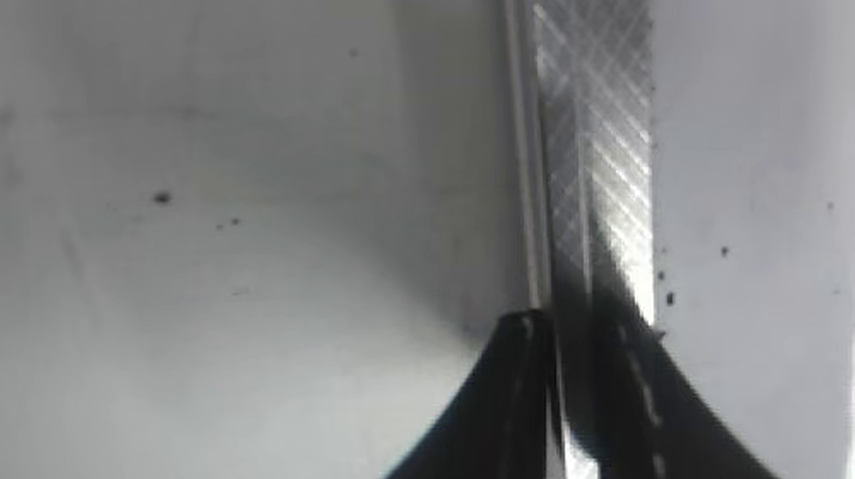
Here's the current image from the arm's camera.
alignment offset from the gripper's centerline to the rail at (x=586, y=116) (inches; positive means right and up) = (0.1, 1.6)
